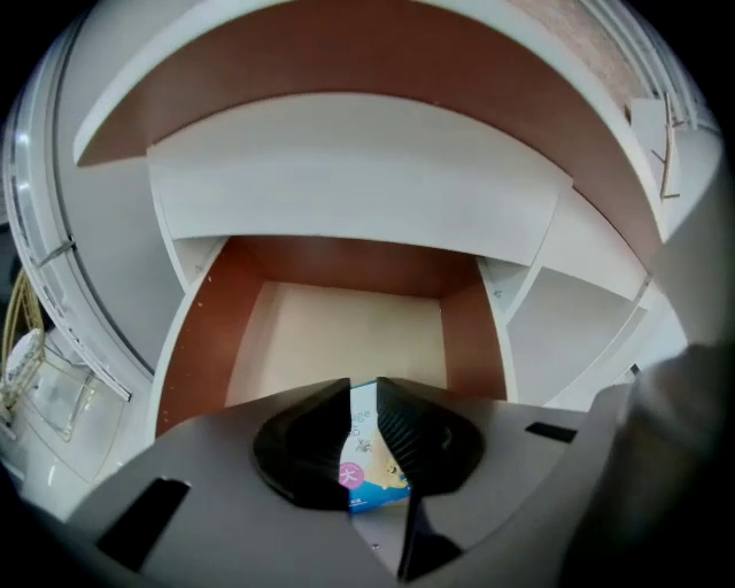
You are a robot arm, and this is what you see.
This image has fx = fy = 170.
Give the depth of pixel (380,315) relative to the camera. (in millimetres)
about 236 mm
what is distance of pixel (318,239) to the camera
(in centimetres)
about 17.7 cm
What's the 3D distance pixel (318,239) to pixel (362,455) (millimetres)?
about 241 mm
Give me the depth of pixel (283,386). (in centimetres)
about 18.3 cm
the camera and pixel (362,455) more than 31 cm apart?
no
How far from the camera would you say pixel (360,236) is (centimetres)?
about 10.1 cm
